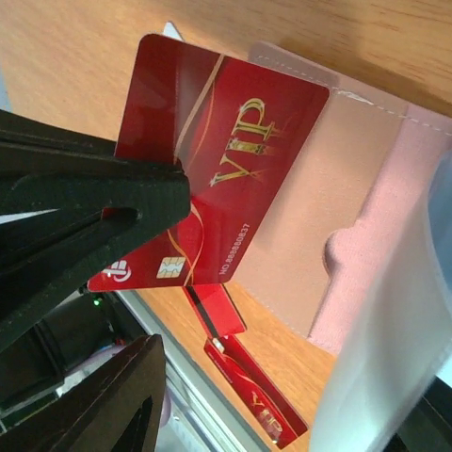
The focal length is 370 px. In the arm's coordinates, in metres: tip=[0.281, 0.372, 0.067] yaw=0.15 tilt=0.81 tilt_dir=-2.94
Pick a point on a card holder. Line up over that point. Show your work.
Card holder: pixel (342, 261)
Going straight down, the gripper lands at: (373, 272)
Error right in the picture ≈ -0.014 m
Error up in the picture ≈ -0.003 m
Picture right, in the arm's axes = (cos(yaw), sin(yaw)) = (cos(0.15), sin(0.15)) = (0.989, 0.149)
Picture up, in the arm's axes = (-sin(yaw), cos(yaw)) = (-0.149, 0.989)
Move = error right * picture right + error up * picture up = -0.014 * (0.989, 0.149) + (-0.003) * (-0.149, 0.989) = (-0.013, -0.005) m
Goal = tip + move = (0.281, 0.372) + (-0.013, -0.005) = (0.268, 0.367) m
Length of the move = sqrt((-0.013)^2 + (-0.005)^2) = 0.014 m
Lined up before the move (within 0.02 m)? 0.014 < 0.02, so yes
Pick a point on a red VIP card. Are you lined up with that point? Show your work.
Red VIP card: pixel (234, 120)
Going straight down, the gripper lands at: (373, 272)
Error right in the picture ≈ -0.031 m
Error up in the picture ≈ 0.052 m
Picture right, in the arm's axes = (cos(yaw), sin(yaw)) = (cos(0.15), sin(0.15)) = (0.989, 0.149)
Picture up, in the arm's axes = (-sin(yaw), cos(yaw)) = (-0.149, 0.989)
Move = error right * picture right + error up * picture up = -0.031 * (0.989, 0.149) + 0.052 * (-0.149, 0.989) = (-0.038, 0.047) m
Goal = tip + move = (0.281, 0.372) + (-0.038, 0.047) = (0.243, 0.419) m
Length of the move = sqrt((-0.038)^2 + 0.047^2) = 0.060 m
Lined up (within 0.02 m)? 0.060 >= 0.02, so no
